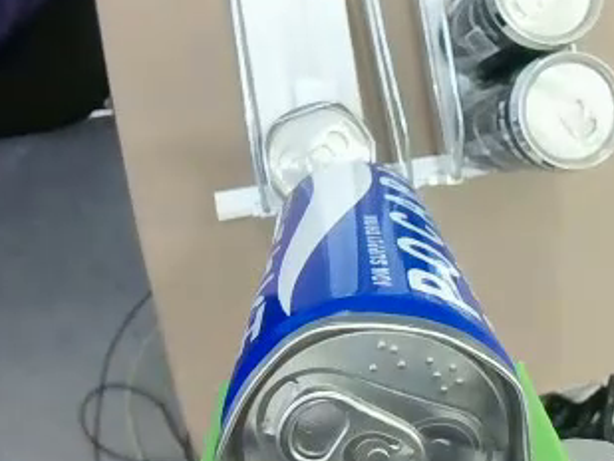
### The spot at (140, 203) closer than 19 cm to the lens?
Nope

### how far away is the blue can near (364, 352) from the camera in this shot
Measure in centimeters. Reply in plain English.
From the lens, the blue can near (364, 352) is about 11.8 cm away.

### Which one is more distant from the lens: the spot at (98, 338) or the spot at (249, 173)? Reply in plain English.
Of the pair the spot at (98, 338) and the spot at (249, 173), the one farther out is the spot at (98, 338).

